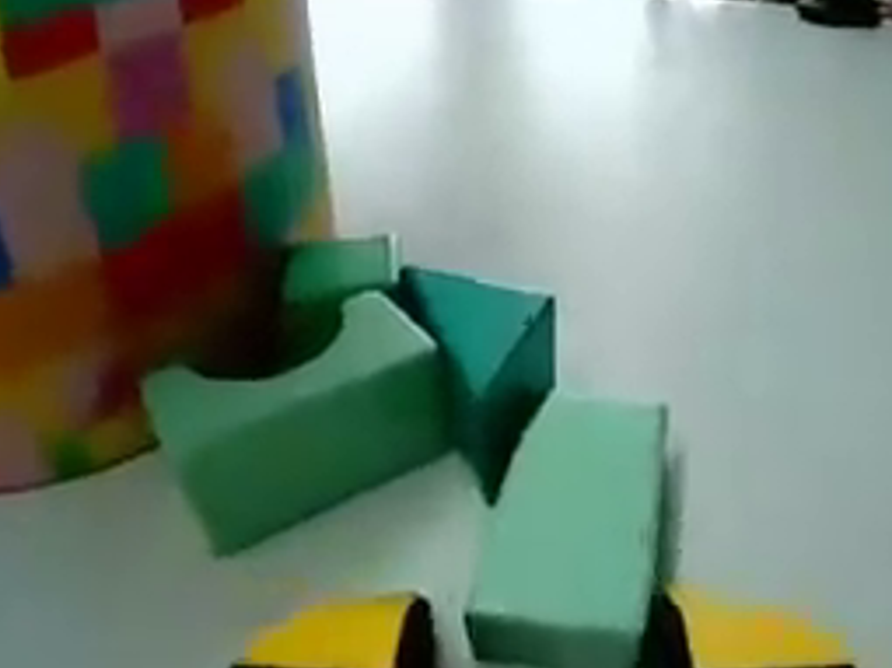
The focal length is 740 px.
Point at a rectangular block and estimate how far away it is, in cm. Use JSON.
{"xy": [571, 540], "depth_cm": 12.4}
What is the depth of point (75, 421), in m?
0.145
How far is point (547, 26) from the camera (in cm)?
58.3
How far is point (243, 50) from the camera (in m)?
0.157
